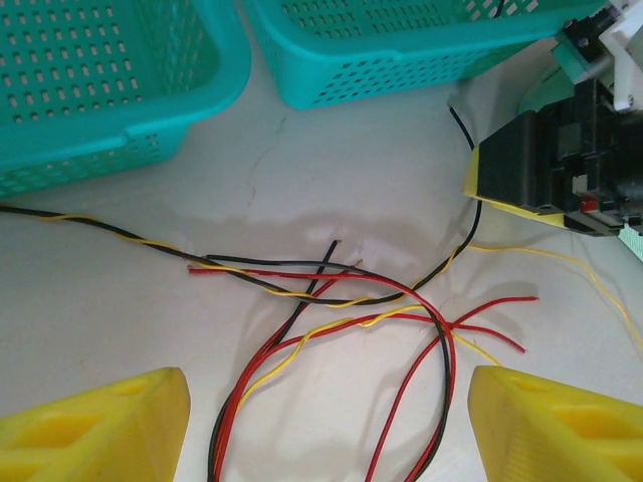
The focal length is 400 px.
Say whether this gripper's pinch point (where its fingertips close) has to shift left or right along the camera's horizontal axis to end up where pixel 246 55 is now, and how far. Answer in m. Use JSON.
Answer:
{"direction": "left", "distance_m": 0.036}

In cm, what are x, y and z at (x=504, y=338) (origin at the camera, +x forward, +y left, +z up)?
(28.6, -13.3, -7.2)

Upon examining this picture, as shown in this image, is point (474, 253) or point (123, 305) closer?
point (123, 305)

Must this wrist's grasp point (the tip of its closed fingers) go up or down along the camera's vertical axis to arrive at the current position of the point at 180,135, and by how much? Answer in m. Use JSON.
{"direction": "up", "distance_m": 0.093}

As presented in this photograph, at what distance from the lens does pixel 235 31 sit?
0.590ft

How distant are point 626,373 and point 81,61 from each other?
1.513ft

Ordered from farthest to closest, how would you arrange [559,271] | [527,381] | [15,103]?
1. [559,271]
2. [15,103]
3. [527,381]

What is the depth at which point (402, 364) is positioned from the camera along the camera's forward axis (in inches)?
10.40

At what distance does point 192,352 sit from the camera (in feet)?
0.77

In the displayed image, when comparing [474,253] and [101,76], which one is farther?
[474,253]

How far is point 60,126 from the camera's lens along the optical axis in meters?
0.15

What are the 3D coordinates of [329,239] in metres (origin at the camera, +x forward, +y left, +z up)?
(0.276, -0.005, 0.001)

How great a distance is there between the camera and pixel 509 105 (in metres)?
0.36

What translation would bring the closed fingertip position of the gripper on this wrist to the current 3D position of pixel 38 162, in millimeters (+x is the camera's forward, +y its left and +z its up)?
(54, 108, 64)

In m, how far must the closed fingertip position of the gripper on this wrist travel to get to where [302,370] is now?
0.16

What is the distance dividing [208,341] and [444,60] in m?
0.24

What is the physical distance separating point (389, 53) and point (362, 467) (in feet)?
0.78

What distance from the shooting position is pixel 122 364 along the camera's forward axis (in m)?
0.22

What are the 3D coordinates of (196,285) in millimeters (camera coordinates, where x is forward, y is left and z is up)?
(245, 78, -28)

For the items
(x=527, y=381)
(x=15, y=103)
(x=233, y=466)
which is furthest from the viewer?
(x=15, y=103)

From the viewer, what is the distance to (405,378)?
26.2cm

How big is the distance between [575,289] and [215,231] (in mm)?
285

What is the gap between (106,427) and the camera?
0.218 feet

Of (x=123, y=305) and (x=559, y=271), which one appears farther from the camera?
(x=559, y=271)

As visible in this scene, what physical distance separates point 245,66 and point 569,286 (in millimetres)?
297

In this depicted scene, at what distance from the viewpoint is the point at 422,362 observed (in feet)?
0.88

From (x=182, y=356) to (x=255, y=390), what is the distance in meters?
0.05
